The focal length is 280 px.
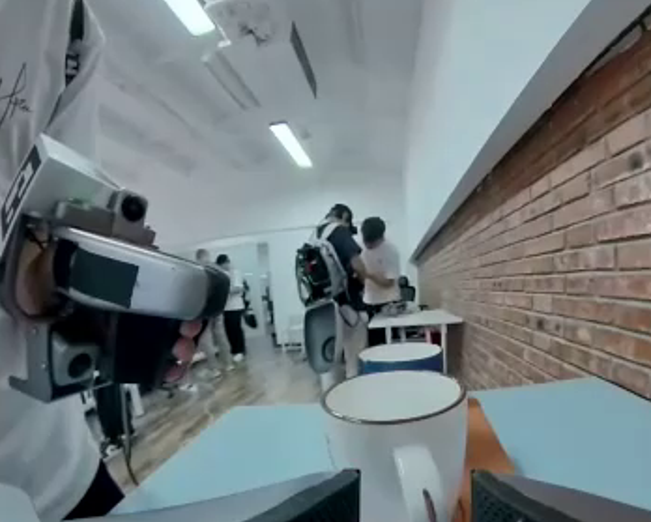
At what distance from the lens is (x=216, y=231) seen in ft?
15.337

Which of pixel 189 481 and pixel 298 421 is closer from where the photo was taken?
pixel 189 481

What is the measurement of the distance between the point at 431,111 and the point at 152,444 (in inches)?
123.29

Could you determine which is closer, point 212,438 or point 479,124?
point 212,438

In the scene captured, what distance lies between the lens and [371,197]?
439.9 centimetres

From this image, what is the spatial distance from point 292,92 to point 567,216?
2.982 metres

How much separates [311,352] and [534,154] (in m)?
1.618

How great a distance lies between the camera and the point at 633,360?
28.8 cm

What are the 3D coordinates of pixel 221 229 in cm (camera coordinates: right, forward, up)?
(-162.9, 466.6, 52.5)

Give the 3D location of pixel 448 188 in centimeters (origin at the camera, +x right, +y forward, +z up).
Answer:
(58.8, 135.2, 38.8)

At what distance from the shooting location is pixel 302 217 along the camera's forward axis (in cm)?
451.2

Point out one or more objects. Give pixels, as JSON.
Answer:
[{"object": "white cup", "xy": [395, 461]}]

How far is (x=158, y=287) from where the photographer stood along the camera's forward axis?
0.403 ft

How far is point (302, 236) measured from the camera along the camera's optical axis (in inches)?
176.08

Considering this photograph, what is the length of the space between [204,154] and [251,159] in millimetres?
662

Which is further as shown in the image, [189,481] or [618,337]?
[618,337]

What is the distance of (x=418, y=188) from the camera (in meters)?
2.585

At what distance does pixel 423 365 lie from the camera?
19.8 centimetres
